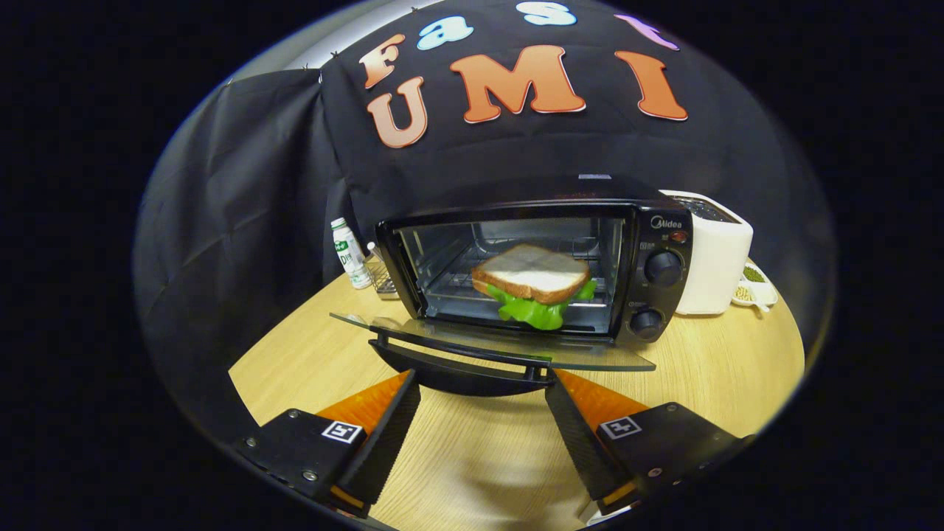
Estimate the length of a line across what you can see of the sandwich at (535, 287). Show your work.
True span ≈ 13.2 cm
Opposite edges: (471, 270), (584, 300)
Span in pixels = √((584 - 471)² + (300 - 270)²) = 117 px
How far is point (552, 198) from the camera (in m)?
0.192
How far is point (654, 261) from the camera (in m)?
0.162
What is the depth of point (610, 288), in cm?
23.0
